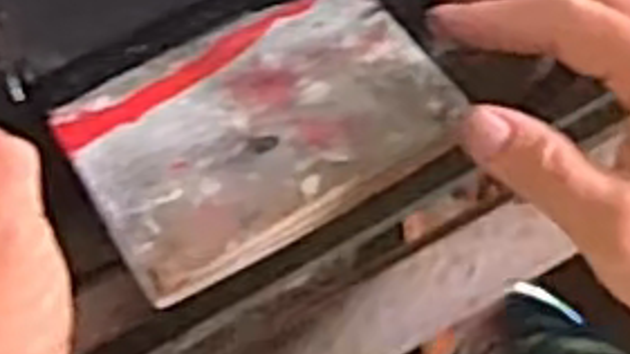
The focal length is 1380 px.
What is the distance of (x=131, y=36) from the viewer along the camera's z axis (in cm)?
53.2

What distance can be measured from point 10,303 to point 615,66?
208 millimetres

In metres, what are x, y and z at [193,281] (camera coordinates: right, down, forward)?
(-0.039, 0.034, 0.449)

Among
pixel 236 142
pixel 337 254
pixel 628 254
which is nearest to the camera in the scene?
pixel 628 254

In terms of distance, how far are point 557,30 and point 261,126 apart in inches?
4.27

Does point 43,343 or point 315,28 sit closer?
point 43,343

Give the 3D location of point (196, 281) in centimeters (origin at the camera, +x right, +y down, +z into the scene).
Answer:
(-3.8, 3.4, 44.9)

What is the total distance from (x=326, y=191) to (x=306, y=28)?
0.251ft

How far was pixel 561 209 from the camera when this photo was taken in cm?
43.7

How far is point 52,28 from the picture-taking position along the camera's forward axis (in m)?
0.522

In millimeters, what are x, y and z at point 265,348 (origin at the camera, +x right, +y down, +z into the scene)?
(-20, 70, 569)

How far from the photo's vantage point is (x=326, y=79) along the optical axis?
49.2 centimetres

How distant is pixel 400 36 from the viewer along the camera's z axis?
50.1 centimetres

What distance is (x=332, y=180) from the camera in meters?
0.466

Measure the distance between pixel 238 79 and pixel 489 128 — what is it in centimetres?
9.9

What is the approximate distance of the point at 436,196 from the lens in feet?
1.901

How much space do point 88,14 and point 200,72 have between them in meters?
0.056

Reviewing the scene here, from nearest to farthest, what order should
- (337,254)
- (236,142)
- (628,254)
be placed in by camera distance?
(628,254) < (236,142) < (337,254)

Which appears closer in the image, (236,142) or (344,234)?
(236,142)

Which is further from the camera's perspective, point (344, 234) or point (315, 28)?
point (344, 234)

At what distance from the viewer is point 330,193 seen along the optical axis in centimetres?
46.4

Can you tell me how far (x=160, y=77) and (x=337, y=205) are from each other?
8.7 cm

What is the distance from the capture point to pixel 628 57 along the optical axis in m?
0.441
